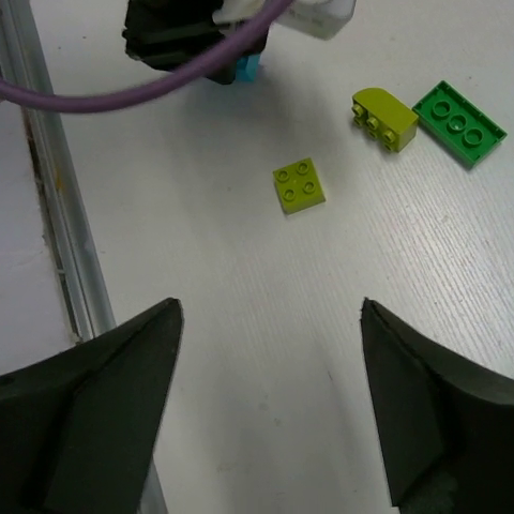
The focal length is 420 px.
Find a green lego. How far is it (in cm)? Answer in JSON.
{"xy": [451, 118], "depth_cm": 31.0}
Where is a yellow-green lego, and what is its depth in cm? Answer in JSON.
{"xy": [389, 122], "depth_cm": 29.8}
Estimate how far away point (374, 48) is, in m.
0.34
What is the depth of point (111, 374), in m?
0.09
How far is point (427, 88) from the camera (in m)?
0.33
